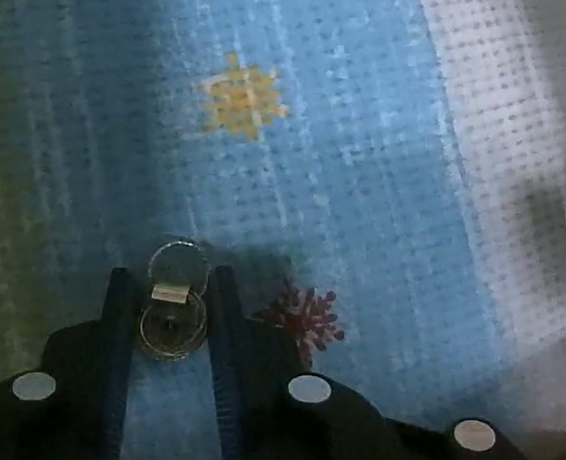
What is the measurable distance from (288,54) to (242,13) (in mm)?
16

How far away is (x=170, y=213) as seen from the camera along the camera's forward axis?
0.414 ft

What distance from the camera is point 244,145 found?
0.132m

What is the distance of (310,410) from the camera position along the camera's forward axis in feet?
0.258

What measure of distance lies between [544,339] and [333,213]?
3.12 inches

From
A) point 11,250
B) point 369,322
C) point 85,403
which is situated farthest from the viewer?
point 369,322

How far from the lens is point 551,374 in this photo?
0.151 metres

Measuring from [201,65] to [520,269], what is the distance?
107 millimetres

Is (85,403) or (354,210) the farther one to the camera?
(354,210)

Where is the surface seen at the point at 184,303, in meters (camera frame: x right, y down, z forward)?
(-0.022, 0.017, 0.123)

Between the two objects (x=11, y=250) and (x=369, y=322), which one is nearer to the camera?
(x=11, y=250)

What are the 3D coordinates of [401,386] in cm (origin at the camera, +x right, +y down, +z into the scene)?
(3.2, 4.1, 13.8)

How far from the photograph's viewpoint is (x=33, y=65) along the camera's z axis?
0.119 metres

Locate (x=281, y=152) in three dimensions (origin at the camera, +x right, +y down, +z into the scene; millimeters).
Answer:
(0, -19, 134)

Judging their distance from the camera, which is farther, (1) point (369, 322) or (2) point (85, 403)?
(1) point (369, 322)

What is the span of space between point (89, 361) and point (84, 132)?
0.061m

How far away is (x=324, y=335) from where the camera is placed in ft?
0.441

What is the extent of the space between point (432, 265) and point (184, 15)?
93mm

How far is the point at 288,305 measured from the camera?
0.435 ft

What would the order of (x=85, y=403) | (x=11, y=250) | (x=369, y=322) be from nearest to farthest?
(x=85, y=403) → (x=11, y=250) → (x=369, y=322)

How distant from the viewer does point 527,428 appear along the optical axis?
0.149 m

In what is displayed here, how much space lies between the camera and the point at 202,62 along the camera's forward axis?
0.430 ft

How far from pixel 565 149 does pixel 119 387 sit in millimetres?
144
